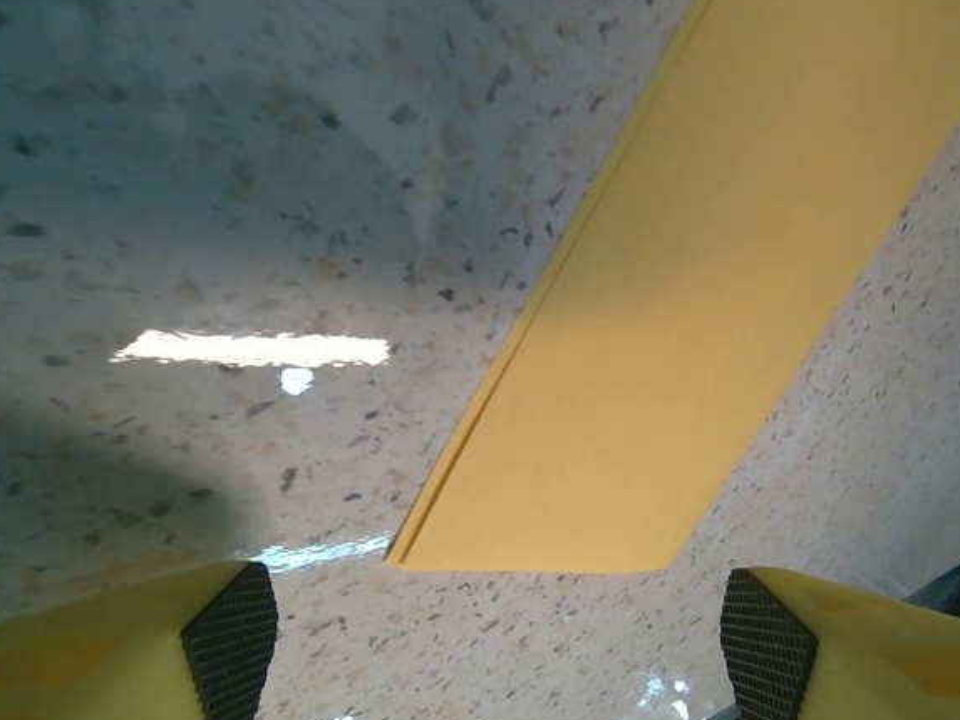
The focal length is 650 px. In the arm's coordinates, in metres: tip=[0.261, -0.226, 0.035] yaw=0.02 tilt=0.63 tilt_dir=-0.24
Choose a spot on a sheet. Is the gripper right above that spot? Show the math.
Sheet: pixel (724, 288)
Where the gripper would land: (409, 482)
Offset right in the image ≈ 0.073 m
Offset up in the image ≈ 0.015 m
Image right, in the arm's axes = (cos(yaw), sin(yaw)) = (cos(0.02), sin(0.02)) = (1.000, 0.020)
Image up, in the arm's axes = (-sin(yaw), cos(yaw)) = (-0.020, 1.000)
Move = offset right * image right + offset up * image up = 0.073 * (1.000, 0.020) + 0.015 * (-0.020, 1.000) = (0.073, 0.016) m
Target = tip + move = (0.261, -0.226) + (0.073, 0.016) = (0.334, -0.210) m
Length of the move = sqrt(0.073^2 + 0.016^2) = 0.075 m
Lined up (within 0.02 m)? 0.075 >= 0.02, so no
